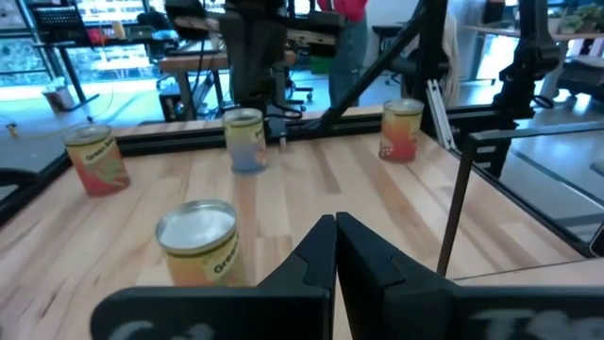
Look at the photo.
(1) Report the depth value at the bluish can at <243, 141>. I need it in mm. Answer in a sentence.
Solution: The depth is 497 mm.
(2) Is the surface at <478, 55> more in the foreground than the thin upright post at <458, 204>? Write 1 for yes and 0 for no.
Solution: 0
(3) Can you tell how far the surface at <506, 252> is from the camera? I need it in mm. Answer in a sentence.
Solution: It's 347 mm away.
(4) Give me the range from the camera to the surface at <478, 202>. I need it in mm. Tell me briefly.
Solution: Estimated at 432 mm.
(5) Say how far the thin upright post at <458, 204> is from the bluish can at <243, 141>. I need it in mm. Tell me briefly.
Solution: Straight line: 356 mm.
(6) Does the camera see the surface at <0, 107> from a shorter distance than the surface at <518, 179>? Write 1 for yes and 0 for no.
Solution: 0
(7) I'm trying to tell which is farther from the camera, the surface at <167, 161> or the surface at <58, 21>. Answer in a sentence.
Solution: I'd go with the surface at <58, 21>.
